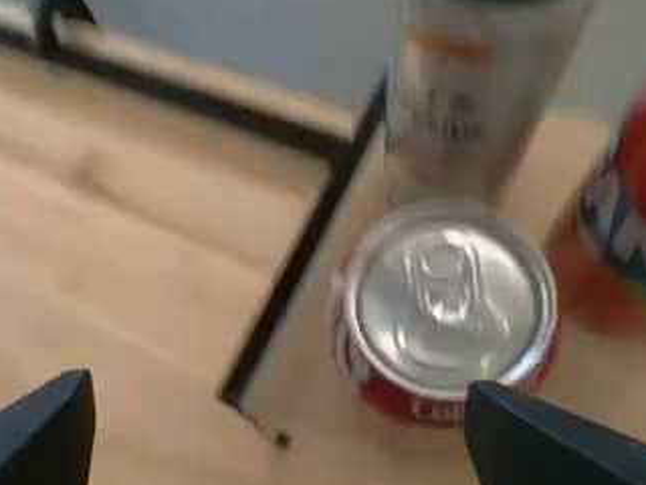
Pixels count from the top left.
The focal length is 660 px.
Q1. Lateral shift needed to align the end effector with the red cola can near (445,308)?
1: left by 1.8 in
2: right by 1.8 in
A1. 2

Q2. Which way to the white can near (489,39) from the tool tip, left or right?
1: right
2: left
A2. 1

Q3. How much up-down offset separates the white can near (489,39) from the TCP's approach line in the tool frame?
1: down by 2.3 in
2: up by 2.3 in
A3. 2

